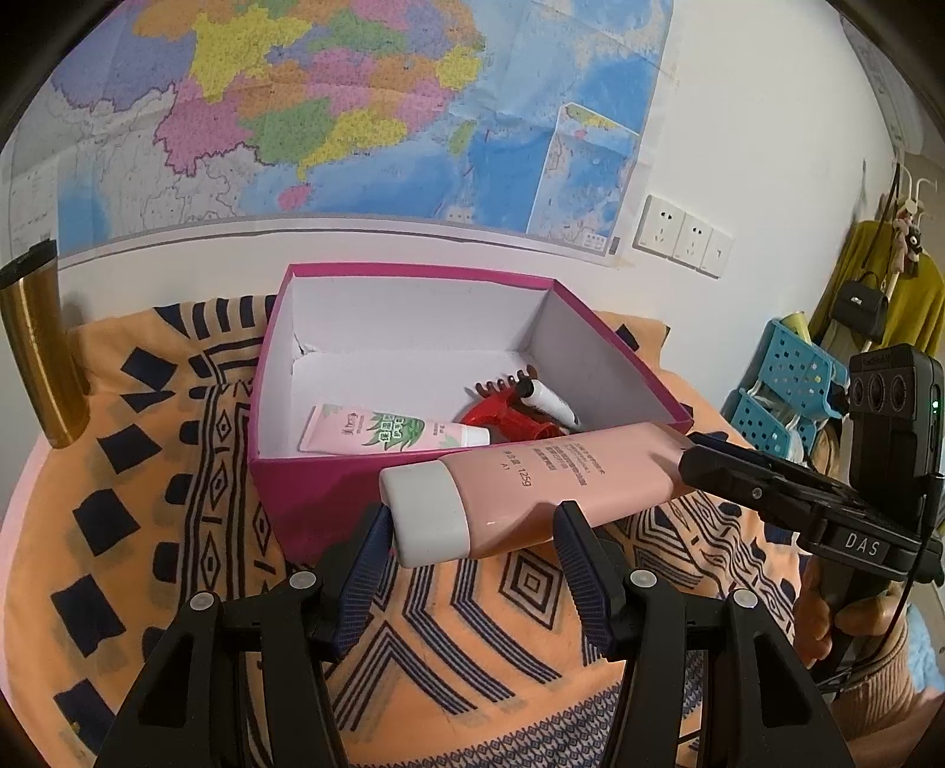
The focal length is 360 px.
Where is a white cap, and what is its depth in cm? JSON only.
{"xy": [421, 494], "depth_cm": 11.6}
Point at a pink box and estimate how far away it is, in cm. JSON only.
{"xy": [405, 339], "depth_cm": 39.2}
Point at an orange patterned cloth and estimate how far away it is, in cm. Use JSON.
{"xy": [473, 665], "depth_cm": 17.9}
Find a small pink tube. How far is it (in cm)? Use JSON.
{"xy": [339, 430], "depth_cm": 27.3}
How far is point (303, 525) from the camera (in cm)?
17.5
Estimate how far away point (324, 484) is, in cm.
15.7
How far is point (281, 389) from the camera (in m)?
0.253
